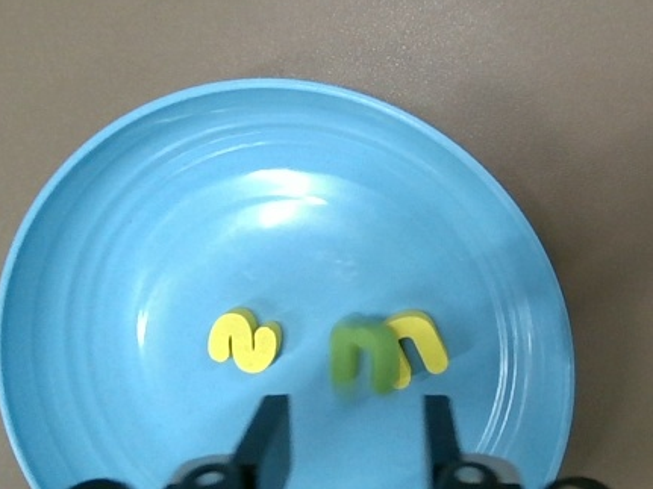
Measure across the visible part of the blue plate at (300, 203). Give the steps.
Actual span: about 19.1 cm
Opposite edges: (12, 248), (573, 391)
Span in the image = sqrt((573 - 12)^2 + (391 - 248)^2) = 579 px
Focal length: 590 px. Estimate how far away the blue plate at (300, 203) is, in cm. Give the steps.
Depth = focal length * actual span / span in the image = 590 * 19.1 / 579 = 19.5 cm
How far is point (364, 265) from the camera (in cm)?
20.8
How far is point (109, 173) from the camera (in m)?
0.201
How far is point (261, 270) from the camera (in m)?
0.212
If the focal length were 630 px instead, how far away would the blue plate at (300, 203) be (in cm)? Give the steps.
Depth = focal length * actual span / span in the image = 630 * 19.1 / 579 = 20.8 cm
